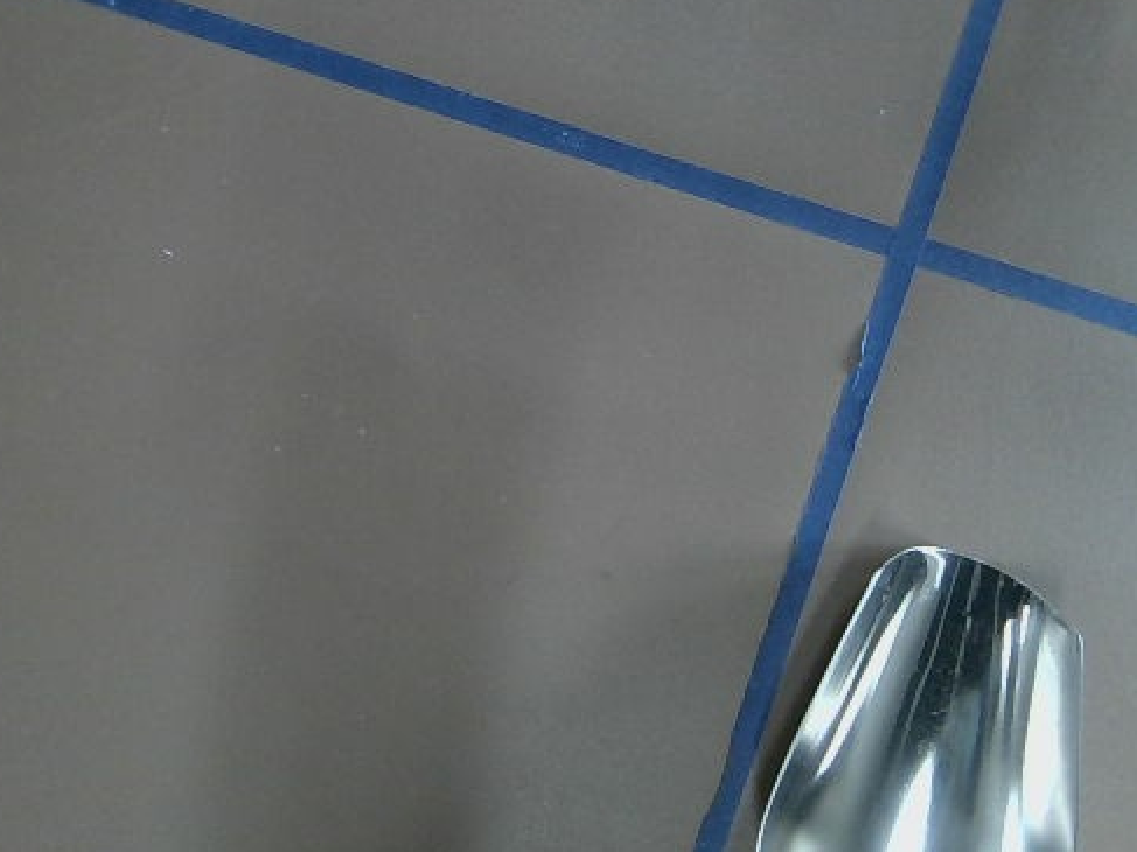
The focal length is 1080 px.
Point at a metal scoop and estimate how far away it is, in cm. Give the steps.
Pixel: (918, 832)
Edges: (793, 749), (1075, 759)
Size in pixels = √((1075 - 793)² + (759 - 749)²) = 282 px
True size ≈ 9.1 cm
Distance from the camera = focal length × true size / size in pixels = 1080 × 9.1 / 282 = 34.9 cm
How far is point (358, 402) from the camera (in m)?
0.371
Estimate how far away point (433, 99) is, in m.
0.370
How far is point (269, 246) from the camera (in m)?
0.372
